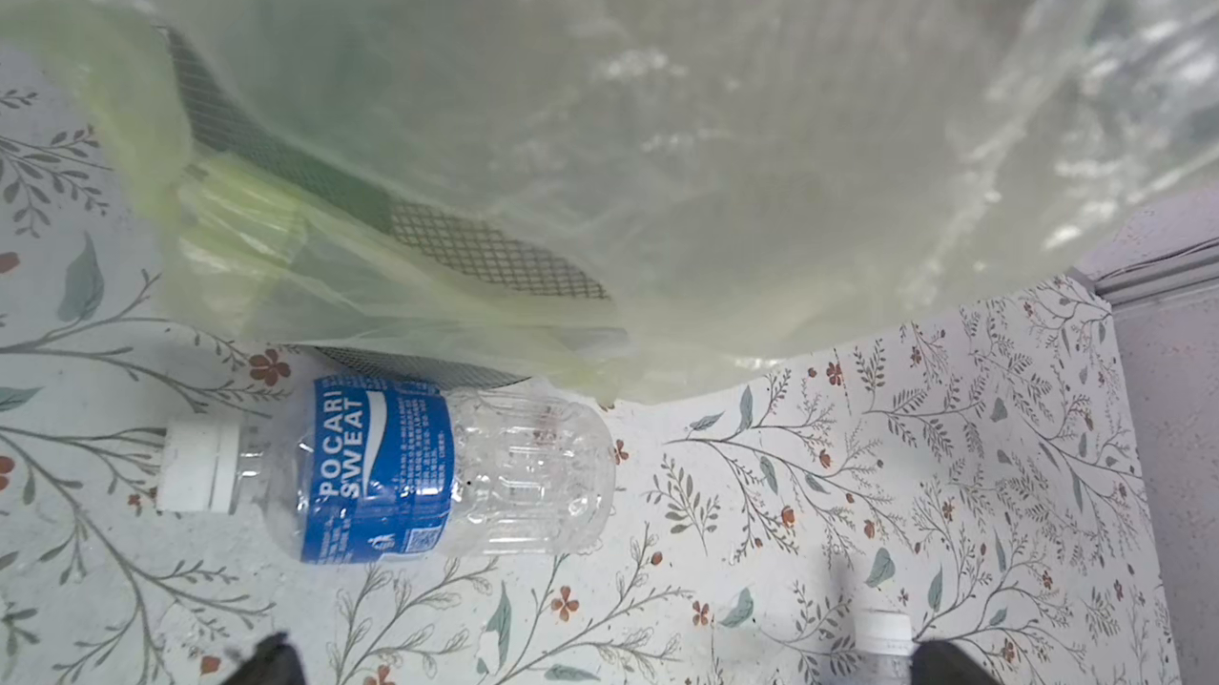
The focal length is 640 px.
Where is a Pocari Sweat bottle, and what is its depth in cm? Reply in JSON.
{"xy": [399, 467], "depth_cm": 21.8}
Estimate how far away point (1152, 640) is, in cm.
58.1
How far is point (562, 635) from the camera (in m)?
0.30
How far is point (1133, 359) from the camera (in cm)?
74.6
